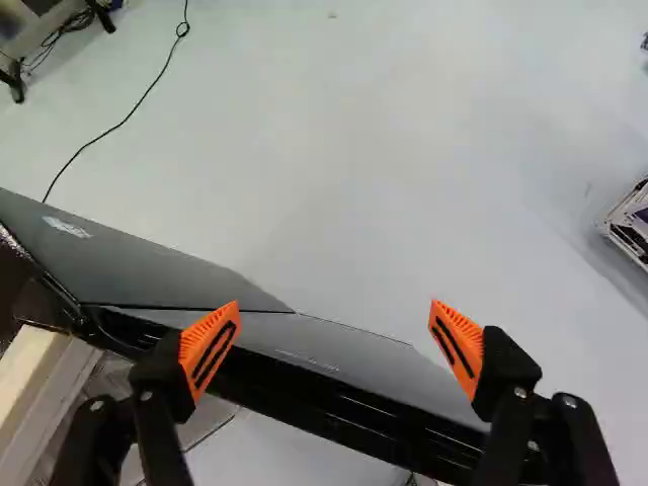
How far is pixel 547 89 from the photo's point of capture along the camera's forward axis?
1129 mm

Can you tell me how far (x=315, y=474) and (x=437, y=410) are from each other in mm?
938

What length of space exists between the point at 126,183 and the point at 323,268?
1.273m

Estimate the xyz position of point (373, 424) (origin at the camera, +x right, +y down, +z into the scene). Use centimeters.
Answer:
(3.2, 13.6, 19.2)

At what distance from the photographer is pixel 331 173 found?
1181 mm

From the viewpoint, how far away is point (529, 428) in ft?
0.301

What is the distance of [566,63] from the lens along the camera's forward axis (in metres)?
1.151

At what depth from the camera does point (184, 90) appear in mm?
1483

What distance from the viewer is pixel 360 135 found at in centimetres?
121.3

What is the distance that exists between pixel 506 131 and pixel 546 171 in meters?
0.254

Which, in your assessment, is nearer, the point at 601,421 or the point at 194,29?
the point at 601,421

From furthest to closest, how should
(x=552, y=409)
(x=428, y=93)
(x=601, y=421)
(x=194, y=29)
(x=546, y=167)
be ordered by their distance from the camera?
(x=194, y=29) → (x=428, y=93) → (x=546, y=167) → (x=601, y=421) → (x=552, y=409)

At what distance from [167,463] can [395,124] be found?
1377mm

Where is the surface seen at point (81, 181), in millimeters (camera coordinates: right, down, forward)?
(-1530, -440, 1437)

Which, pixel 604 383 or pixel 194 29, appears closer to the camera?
pixel 604 383

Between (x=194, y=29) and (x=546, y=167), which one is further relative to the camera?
(x=194, y=29)

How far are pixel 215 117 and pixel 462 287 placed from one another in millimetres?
1564

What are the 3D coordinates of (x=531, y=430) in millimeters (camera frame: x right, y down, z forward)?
(81, 73, 97)

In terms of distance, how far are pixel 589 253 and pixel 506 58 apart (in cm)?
104.6

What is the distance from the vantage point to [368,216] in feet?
3.605

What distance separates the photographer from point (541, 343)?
2.881ft

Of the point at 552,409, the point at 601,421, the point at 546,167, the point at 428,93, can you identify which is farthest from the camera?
the point at 428,93

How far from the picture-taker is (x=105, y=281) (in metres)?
0.315
